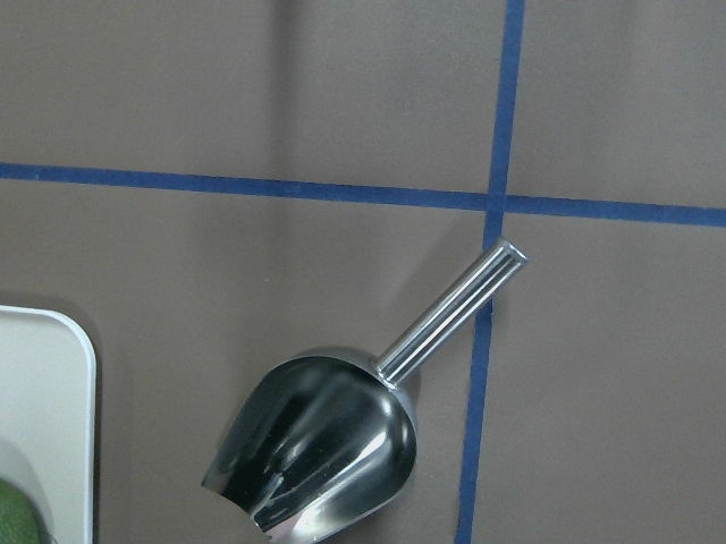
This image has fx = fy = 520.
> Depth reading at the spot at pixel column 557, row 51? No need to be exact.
29 cm
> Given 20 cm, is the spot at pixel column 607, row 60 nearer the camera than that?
no
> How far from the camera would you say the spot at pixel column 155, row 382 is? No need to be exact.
33 cm
